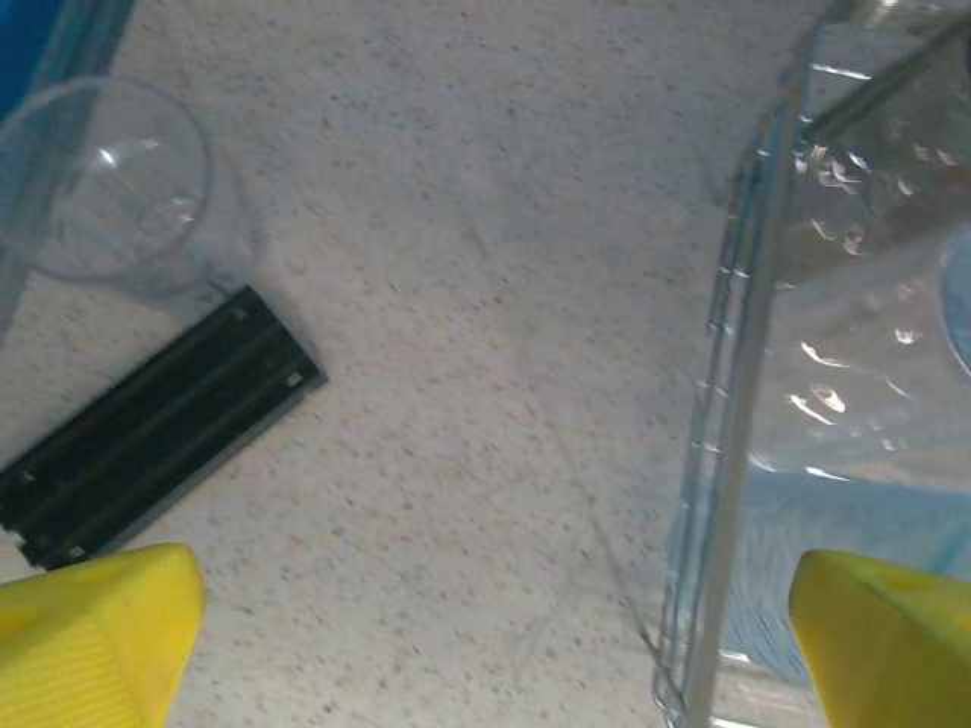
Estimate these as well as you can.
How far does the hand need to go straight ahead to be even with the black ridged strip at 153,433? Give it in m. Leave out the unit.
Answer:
0.158
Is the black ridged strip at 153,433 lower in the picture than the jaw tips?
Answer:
no
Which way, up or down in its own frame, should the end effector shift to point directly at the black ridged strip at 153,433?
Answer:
down
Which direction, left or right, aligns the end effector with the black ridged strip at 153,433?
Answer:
left
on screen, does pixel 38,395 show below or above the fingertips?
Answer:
above
